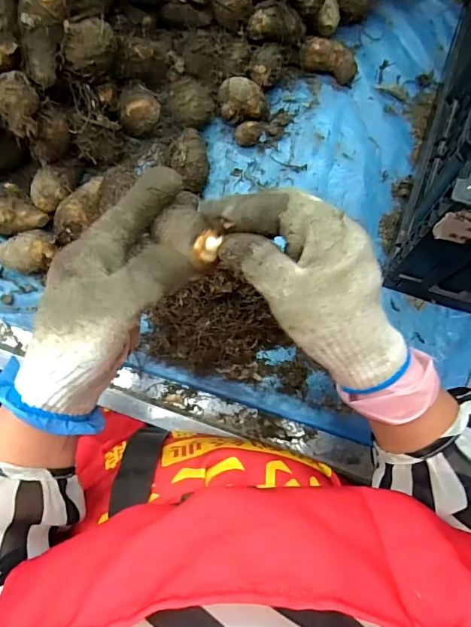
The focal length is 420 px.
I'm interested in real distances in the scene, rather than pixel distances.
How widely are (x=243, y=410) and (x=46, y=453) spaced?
21.8 centimetres

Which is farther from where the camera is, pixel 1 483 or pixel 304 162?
pixel 304 162

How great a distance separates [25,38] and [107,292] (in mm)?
264

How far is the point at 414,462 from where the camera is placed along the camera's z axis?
283 millimetres

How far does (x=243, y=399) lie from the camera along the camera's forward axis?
17.50 inches

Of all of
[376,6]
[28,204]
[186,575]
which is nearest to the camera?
[186,575]

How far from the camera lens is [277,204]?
0.248 m

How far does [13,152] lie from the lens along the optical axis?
0.438m

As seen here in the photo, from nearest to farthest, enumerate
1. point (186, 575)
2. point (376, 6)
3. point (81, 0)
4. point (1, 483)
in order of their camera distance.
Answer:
1. point (186, 575)
2. point (1, 483)
3. point (81, 0)
4. point (376, 6)

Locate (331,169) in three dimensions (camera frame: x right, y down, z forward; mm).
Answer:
(107, -160, 472)

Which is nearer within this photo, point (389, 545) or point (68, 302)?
point (389, 545)

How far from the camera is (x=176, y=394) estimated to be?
444mm

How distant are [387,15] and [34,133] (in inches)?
16.51

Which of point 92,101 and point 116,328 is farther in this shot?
point 92,101

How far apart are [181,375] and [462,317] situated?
0.305 meters

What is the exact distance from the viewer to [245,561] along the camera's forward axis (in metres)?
0.186

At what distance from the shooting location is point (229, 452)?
34.2cm

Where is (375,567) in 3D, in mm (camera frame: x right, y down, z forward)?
(65, 119, 199)

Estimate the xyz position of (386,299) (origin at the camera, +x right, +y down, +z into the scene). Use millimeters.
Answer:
(163, -15, 457)

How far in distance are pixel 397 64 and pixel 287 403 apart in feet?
1.318

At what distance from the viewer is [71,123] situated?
0.410 m

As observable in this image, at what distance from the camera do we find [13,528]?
10.31 inches

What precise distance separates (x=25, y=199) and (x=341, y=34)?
15.60 inches
